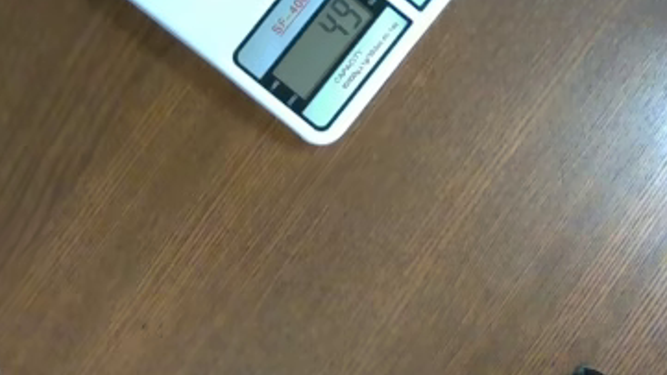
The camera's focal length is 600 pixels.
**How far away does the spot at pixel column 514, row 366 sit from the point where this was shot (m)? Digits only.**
0.296

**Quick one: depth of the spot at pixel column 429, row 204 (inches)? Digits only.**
11.7

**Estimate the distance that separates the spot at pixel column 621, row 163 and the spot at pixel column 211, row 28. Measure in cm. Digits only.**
20.8

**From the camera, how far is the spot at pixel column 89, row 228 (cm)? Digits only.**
28.9

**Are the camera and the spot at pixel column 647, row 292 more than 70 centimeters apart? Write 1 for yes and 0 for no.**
0

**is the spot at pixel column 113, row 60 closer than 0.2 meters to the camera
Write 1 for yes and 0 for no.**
0

